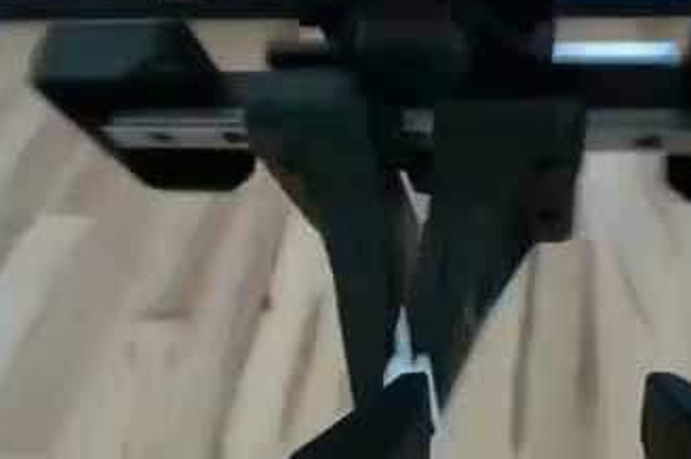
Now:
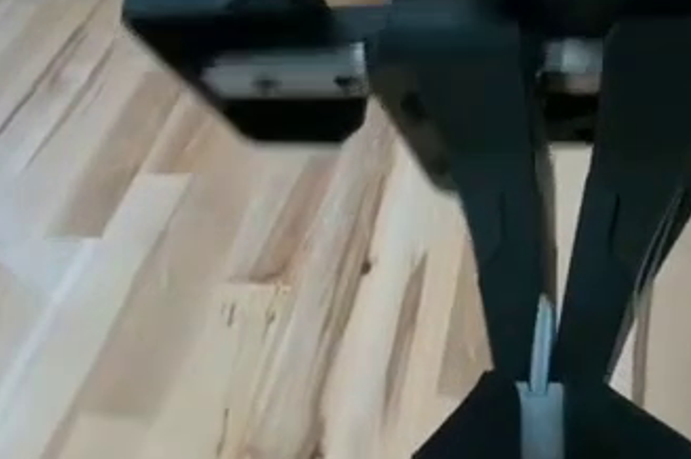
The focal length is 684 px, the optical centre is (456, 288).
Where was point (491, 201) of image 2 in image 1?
[349, 241]
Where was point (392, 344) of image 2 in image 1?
[291, 377]
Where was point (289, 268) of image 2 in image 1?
[191, 307]
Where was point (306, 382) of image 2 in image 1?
[206, 416]
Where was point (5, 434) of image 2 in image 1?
out of view
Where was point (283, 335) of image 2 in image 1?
[184, 372]
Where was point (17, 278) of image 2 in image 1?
out of view
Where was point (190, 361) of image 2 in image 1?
[89, 399]
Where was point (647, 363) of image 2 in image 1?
[529, 387]
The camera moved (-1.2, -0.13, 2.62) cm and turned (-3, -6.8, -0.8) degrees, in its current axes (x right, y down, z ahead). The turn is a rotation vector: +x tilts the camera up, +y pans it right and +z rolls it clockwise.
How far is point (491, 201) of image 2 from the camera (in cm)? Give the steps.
Same point in image 1: (349, 241)
Lens distortion: small
Without the rotation = (349, 241) rotated by (3, 6.8, 0.8) degrees = (432, 205)
Shift in x = 432 - 491 = -59 px
Pixels from centre = 432 - 456 = -24 px
Depth = (focal length * move right - pixels from centre * move ahead) / shift = (684 * (-1.2) - (-24) * 2.62) / (-59) = (-820.8 - (-62.88)) / (-59) = -757.92 / (-59) = 12.8 cm
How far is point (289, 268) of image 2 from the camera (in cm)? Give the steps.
Same point in image 1: (191, 307)
Lens distortion: small
Without the rotation = (191, 307) rotated by (3, 6.8, 0.8) degrees = (281, 268)
Shift in x = 281 - 289 = -8 px, too small to triangulate
Depth by eye ~ 37.3 cm
